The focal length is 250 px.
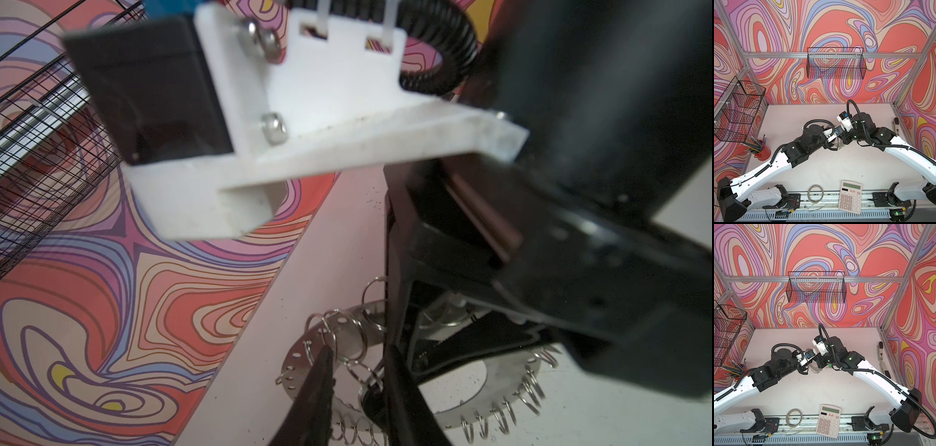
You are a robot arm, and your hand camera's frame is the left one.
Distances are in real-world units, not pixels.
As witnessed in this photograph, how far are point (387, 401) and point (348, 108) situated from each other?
0.088m

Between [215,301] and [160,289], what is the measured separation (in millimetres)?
109

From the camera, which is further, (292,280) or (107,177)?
(292,280)

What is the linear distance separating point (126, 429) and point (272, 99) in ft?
2.356

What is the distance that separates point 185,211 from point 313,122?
0.126 feet

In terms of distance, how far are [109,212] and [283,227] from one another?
33.0cm

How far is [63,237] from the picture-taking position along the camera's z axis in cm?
39.5

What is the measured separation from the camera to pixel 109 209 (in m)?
0.428

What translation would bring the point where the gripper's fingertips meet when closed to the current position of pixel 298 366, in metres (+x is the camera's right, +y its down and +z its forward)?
(-0.030, 0.019, 0.031)

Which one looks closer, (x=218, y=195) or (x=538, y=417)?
(x=218, y=195)

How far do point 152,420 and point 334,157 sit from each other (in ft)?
2.385

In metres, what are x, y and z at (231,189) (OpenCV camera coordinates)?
(-0.031, -0.007, 0.061)

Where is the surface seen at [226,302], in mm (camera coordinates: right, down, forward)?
(-308, 183, 584)

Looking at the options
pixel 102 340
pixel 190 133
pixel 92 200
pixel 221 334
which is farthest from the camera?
pixel 221 334

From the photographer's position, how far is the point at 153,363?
1.631 ft

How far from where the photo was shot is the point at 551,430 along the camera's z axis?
0.859ft

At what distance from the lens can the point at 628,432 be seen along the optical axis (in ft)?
0.776

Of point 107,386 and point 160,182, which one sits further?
point 107,386

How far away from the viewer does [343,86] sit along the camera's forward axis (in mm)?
60

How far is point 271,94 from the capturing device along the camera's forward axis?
60mm

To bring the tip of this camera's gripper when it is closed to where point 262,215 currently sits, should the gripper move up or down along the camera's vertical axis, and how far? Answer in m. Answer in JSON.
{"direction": "up", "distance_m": 0.052}

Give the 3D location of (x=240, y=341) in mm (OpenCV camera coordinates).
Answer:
(-269, 260, 570)

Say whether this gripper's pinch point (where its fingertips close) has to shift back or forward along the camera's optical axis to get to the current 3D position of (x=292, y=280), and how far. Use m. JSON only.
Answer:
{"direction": "forward", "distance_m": 0.496}

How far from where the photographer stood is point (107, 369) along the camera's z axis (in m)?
0.449

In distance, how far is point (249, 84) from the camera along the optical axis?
0.177ft

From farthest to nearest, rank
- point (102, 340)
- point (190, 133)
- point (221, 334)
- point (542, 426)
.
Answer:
point (221, 334) > point (102, 340) > point (542, 426) > point (190, 133)

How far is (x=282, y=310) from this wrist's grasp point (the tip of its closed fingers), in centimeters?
50.9
